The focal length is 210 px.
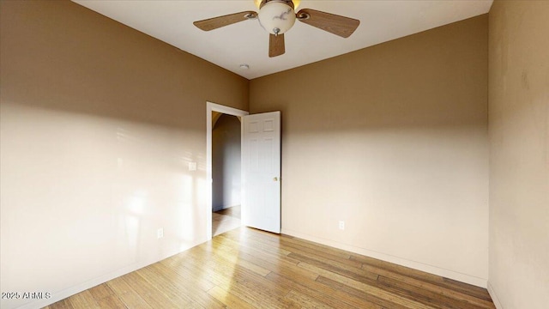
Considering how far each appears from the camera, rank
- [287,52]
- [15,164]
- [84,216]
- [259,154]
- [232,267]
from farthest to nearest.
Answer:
[259,154] > [287,52] > [232,267] > [84,216] > [15,164]

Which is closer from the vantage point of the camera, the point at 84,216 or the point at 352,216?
the point at 84,216

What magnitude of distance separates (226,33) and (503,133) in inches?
110

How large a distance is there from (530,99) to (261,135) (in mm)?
2937

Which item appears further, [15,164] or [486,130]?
[486,130]

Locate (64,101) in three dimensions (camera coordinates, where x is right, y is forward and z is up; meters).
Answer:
(-1.90, 1.91, 0.48)

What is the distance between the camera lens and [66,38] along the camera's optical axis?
192 cm

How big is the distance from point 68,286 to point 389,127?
370 cm

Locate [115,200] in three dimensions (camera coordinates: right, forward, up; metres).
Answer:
(-1.68, 2.23, -0.48)

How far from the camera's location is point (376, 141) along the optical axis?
267cm

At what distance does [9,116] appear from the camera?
1645 millimetres

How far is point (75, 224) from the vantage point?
1974 millimetres

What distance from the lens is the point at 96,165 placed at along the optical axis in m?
2.10

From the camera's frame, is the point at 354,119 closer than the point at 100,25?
No

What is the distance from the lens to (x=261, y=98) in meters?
3.77

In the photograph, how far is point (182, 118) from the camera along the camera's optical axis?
2850 millimetres

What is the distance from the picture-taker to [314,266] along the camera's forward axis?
8.18ft

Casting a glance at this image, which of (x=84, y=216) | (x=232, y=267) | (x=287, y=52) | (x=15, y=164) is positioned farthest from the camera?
(x=287, y=52)

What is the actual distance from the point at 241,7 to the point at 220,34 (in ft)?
1.86

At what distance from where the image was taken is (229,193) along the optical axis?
522 centimetres

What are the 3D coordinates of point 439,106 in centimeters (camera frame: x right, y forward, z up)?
(179, 229, 53)

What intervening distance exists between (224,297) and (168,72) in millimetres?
2637

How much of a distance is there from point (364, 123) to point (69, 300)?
3.56 m
